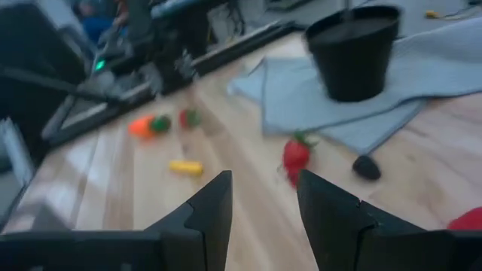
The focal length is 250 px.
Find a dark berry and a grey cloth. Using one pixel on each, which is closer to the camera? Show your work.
Dark berry: at (365, 168), depth: about 24.0 cm
Grey cloth: at (435, 63), depth: about 34.7 cm
Compare the depths: 24.0 < 34.7
Closer: dark berry
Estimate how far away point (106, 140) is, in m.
0.541
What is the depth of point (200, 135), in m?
0.421
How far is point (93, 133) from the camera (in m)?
0.601
